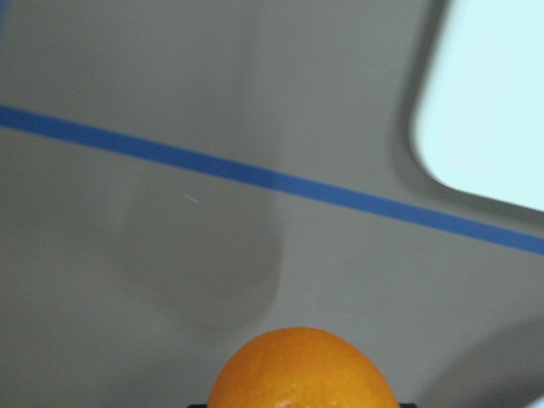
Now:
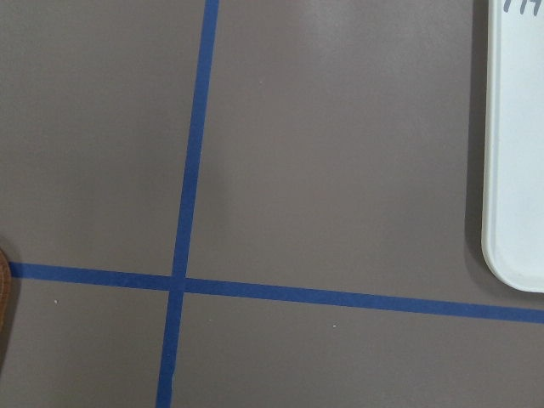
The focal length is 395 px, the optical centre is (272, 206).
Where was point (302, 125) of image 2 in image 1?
out of view
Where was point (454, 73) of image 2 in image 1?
out of view
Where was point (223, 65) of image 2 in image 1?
out of view
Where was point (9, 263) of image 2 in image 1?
out of view
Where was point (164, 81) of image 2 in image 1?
out of view
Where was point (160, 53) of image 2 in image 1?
out of view
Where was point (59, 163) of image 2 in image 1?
out of view
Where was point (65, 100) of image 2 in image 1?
out of view
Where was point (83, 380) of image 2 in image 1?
out of view
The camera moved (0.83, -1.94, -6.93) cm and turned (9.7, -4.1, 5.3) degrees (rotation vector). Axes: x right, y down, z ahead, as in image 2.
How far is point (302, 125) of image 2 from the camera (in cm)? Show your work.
Same point in image 1: out of view, so can't triangulate
Estimated depth ≈ 29.4 cm
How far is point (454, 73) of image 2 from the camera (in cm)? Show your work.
Same point in image 1: out of view, so can't triangulate
Estimated depth ≈ 31.0 cm
